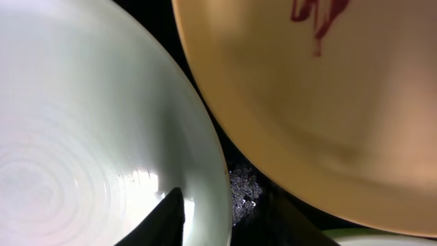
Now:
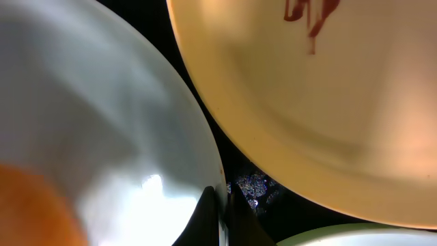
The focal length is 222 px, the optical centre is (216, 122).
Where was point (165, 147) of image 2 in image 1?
[160, 149]
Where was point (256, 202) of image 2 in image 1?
[254, 204]
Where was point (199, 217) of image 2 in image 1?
on the gripper
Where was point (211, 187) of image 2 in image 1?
on the gripper
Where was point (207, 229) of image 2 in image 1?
on the gripper
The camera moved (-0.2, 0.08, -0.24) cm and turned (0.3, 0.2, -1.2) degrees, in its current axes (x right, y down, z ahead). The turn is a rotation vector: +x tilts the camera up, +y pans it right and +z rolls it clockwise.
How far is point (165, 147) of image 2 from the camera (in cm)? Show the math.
Match in image 1: (160, 149)
Lens distortion: small
Without the rotation = (160, 149) rotated by (-0.3, -0.2, 1.2) degrees = (159, 149)
Disparity in x = 159 - 165 = -6 px, too small to triangulate
Depth by eye ≈ 9.3 cm
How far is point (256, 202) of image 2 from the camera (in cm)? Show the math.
Match in image 1: (254, 204)
Lens distortion: small
Without the rotation = (254, 204) rotated by (-0.3, -0.2, 1.2) degrees = (252, 206)
Disparity in x = 252 - 256 = -4 px, too small to triangulate
Depth by eye ≈ 10.6 cm
